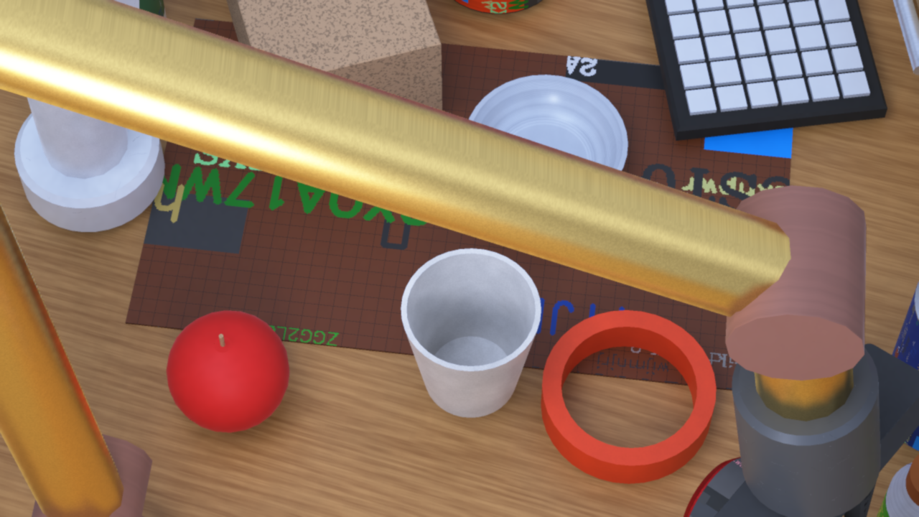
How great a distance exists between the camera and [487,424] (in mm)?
1240

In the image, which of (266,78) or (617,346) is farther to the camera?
(617,346)

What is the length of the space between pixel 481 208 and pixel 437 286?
42.4 centimetres

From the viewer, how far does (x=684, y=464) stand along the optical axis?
48.20 inches

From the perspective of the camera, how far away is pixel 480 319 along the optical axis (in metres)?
1.249

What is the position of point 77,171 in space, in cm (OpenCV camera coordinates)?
(-22.2, -5.0, 127.5)

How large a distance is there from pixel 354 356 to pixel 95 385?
14.9 cm

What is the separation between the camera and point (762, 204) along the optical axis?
86.3cm

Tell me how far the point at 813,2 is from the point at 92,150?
0.455 m

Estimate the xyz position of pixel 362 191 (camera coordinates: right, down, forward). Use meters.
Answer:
(-0.035, -0.024, 0.783)

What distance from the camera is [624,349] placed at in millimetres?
1263

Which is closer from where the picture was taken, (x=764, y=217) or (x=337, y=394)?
(x=764, y=217)

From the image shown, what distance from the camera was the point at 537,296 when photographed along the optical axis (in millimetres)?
1190

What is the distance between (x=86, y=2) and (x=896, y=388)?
438mm

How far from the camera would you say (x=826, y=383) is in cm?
89.2

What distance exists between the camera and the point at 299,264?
129.2cm

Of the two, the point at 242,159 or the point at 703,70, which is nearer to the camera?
the point at 242,159
